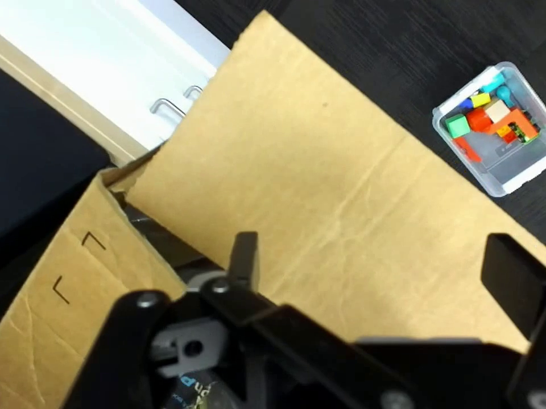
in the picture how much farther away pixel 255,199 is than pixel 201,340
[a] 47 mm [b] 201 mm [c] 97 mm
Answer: c
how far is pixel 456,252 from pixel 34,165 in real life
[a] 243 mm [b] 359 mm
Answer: b
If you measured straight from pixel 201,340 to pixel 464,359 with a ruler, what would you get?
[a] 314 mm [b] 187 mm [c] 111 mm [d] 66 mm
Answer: d
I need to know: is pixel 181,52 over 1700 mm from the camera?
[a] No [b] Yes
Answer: a
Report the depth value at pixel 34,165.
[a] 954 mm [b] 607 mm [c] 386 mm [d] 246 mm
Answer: c
